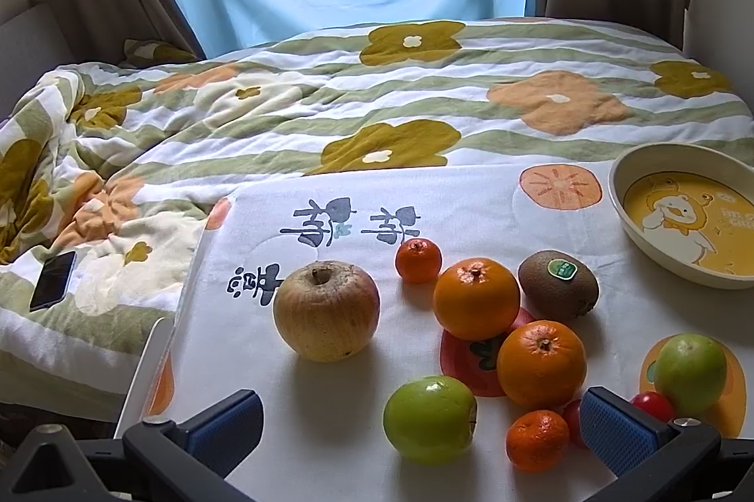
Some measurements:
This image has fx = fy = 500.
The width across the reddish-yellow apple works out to 0.073 m.
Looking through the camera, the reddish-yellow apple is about 0.310 m away.
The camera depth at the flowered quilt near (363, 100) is 1.032 m.
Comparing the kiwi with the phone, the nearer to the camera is the kiwi.
